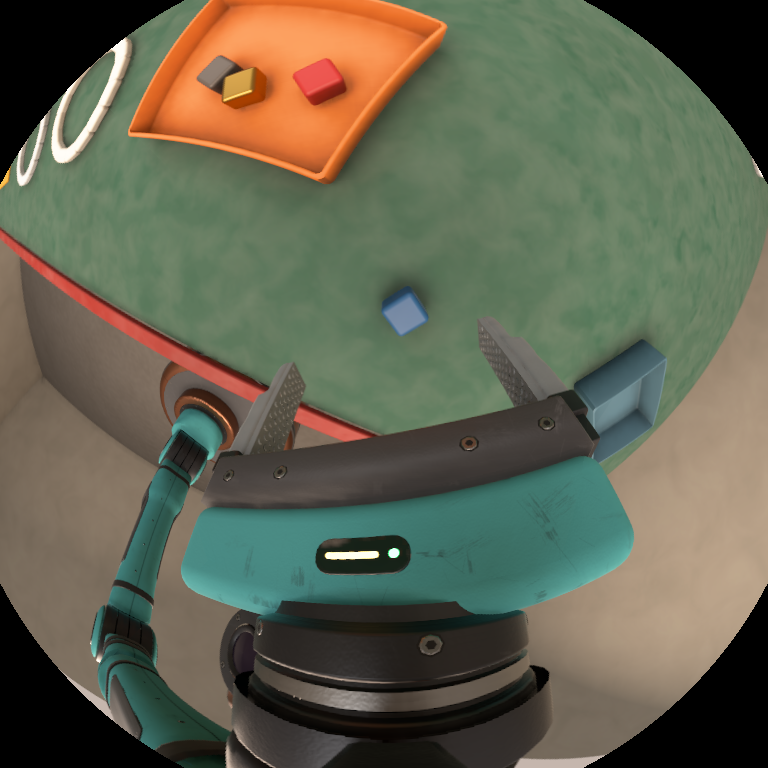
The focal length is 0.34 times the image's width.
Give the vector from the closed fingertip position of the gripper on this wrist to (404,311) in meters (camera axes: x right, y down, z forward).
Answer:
(0.018, -0.048, 0.078)

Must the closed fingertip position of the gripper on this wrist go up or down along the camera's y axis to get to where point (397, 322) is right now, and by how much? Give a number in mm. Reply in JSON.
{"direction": "up", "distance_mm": 39}

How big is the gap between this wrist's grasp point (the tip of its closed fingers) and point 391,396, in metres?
0.18

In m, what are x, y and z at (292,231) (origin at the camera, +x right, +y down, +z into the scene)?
(-0.087, -0.145, 0.208)

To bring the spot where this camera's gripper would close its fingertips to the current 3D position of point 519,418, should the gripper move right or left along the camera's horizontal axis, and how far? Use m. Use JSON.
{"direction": "right", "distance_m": 0.033}

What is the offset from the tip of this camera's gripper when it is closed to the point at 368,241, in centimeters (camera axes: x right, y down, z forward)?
(-1.5, -11.5, 6.6)

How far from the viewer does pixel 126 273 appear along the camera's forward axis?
0.21 m

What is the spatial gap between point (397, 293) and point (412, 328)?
0.120ft

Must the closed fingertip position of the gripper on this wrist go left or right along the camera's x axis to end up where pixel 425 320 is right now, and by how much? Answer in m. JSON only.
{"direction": "right", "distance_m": 0.037}

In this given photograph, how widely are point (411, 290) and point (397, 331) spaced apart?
0.04 m

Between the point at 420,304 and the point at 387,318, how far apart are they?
1.30 inches

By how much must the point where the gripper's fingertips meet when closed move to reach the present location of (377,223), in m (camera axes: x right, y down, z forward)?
(-0.007, -0.129, 0.056)

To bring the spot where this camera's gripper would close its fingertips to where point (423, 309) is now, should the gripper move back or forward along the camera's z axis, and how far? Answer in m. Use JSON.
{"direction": "forward", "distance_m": 0.079}

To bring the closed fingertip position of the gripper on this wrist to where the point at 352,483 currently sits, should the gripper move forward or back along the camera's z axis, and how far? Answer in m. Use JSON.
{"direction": "back", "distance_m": 0.094}

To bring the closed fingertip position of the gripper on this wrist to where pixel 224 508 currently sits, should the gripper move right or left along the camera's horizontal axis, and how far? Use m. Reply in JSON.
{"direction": "left", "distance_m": 0.047}

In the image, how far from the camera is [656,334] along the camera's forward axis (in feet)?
0.83

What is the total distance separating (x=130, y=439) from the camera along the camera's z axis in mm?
1645

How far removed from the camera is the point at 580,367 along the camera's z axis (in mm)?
297

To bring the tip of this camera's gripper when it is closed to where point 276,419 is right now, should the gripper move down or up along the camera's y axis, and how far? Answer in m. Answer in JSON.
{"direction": "down", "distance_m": 0.035}

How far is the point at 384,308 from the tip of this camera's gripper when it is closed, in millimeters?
93
